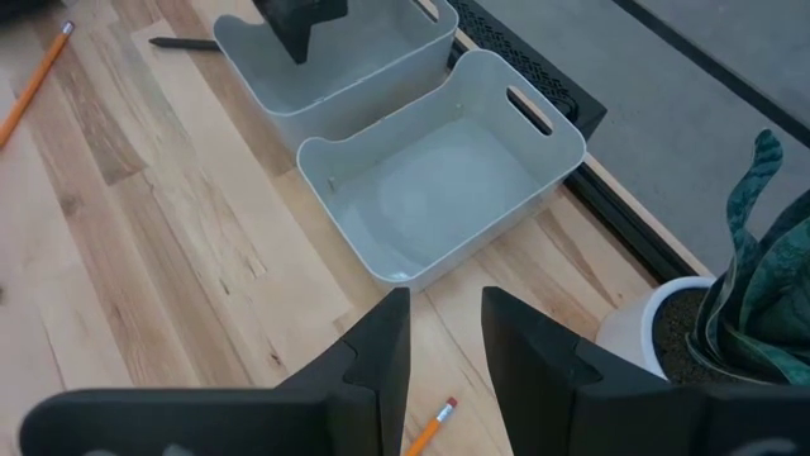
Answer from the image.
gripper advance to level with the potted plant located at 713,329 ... 9.4 cm
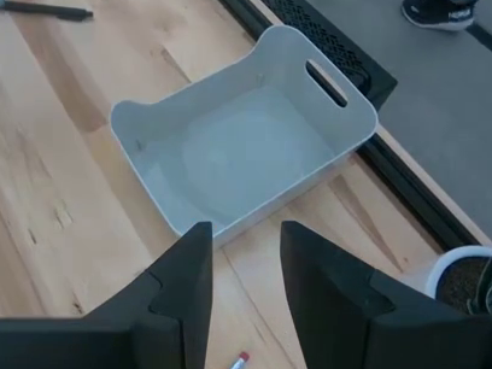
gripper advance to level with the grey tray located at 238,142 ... 28.8 cm
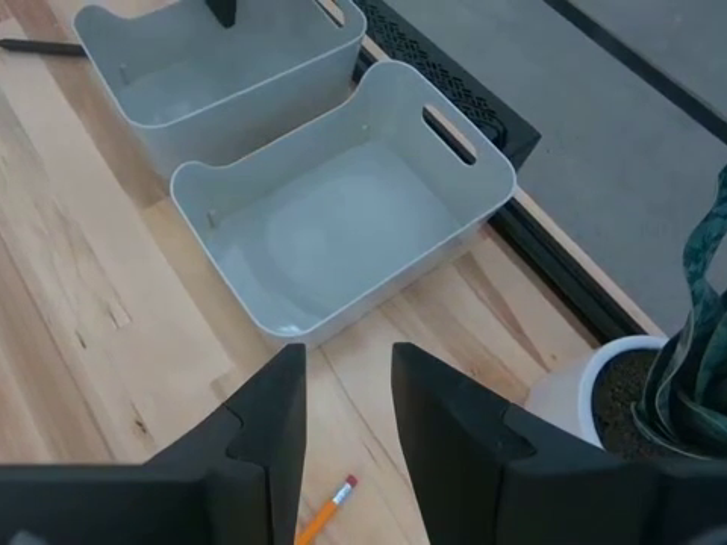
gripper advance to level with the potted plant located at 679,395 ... 8.8 cm
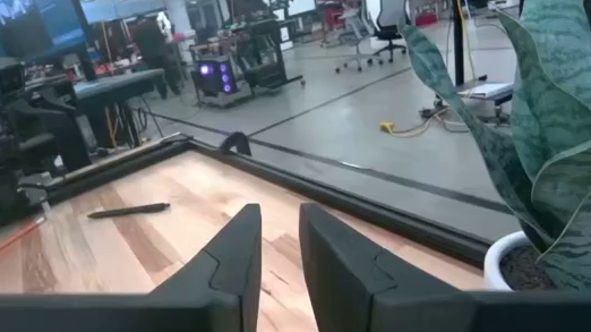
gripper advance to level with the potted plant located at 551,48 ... 10.8 cm
